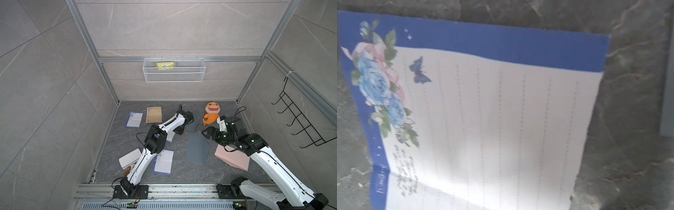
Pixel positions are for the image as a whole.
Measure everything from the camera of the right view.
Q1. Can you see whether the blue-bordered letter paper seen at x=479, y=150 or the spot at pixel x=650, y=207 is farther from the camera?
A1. The farther one is the blue-bordered letter paper seen at x=479, y=150.

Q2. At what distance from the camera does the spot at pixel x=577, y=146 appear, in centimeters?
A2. Looks like 8.3 centimeters.

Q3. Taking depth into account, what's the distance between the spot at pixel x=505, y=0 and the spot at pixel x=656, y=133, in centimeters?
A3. Straight line: 6.6 centimeters.

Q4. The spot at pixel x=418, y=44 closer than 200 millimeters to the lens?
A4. yes

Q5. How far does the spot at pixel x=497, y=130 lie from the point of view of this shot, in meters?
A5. 0.096 meters.

